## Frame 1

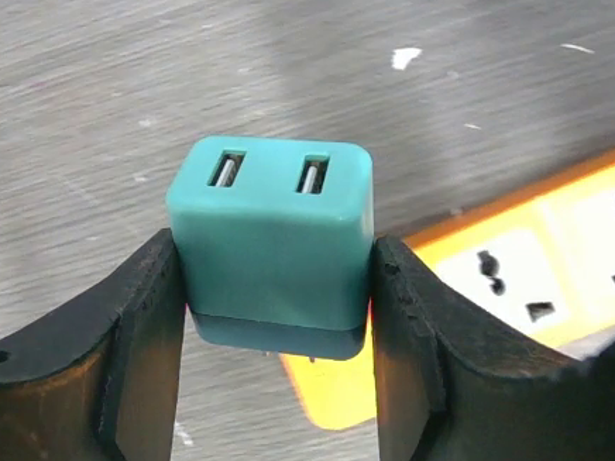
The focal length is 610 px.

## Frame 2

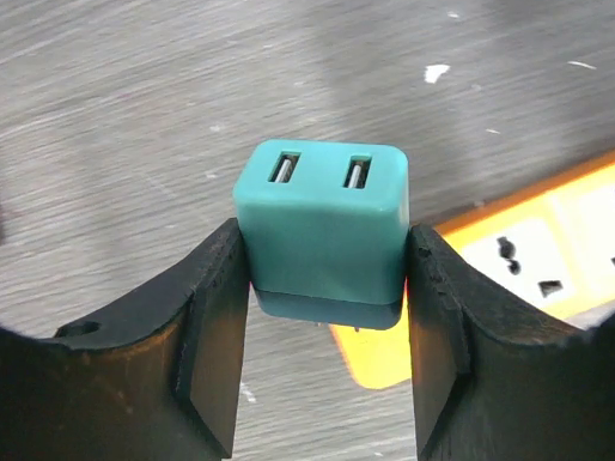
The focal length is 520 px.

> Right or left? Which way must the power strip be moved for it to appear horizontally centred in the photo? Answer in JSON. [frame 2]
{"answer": "left"}
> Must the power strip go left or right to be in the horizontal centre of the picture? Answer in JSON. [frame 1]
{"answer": "left"}
